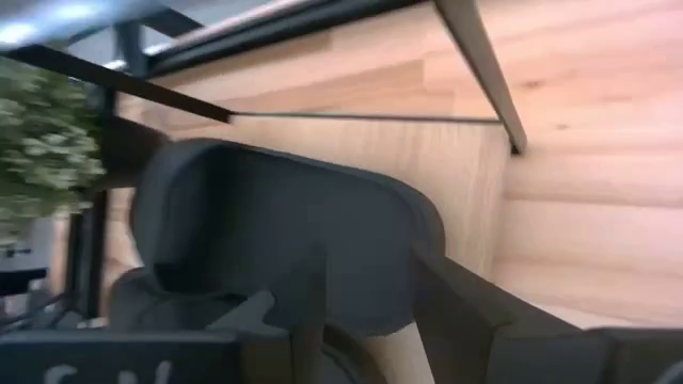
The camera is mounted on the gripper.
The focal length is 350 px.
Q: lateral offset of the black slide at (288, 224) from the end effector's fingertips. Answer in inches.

1.6 in left

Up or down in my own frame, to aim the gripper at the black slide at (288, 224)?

down

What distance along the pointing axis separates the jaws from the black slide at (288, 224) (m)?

0.081 m

